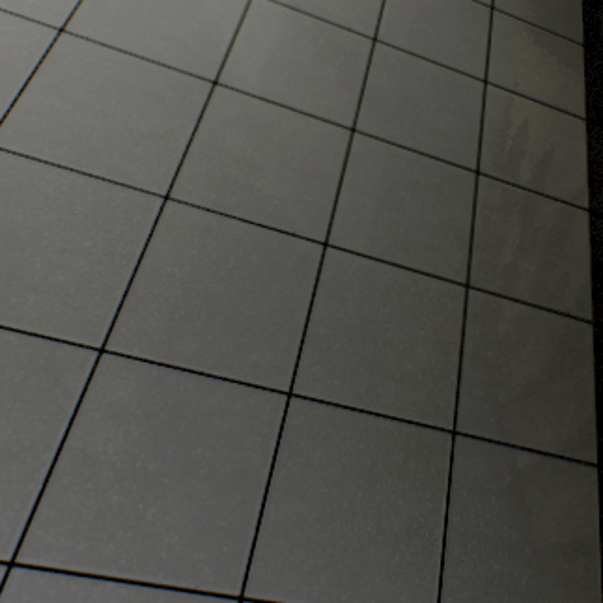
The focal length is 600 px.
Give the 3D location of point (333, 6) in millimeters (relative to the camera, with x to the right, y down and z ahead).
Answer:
(140, -1215, 2381)

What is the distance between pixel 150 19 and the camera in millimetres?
2168

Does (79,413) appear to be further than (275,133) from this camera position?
No

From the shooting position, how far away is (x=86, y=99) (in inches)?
78.3

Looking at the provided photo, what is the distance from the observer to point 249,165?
200cm

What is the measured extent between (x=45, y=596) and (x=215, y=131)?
135 centimetres

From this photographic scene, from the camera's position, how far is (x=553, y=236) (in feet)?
6.98

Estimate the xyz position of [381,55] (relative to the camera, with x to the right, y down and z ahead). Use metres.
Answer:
(0.33, -1.00, 2.33)

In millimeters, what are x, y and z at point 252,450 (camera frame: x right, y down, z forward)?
(-109, 385, 1654)

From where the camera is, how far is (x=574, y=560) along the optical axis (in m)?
1.67

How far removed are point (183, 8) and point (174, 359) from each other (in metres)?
1.33

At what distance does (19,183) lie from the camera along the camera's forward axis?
6.03 feet

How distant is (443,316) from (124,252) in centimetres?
98

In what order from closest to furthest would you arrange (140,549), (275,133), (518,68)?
1. (140,549)
2. (275,133)
3. (518,68)

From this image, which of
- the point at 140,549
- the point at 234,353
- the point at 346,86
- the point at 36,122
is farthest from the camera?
the point at 346,86

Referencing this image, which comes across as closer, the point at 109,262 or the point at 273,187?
the point at 109,262

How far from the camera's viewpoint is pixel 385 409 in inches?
69.1

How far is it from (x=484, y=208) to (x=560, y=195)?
0.37 m

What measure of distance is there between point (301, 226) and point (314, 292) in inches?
9.1

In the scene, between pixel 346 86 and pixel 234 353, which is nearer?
pixel 234 353

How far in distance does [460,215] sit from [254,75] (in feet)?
2.94

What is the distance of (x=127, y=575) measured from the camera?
1506 millimetres

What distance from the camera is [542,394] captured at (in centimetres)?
186
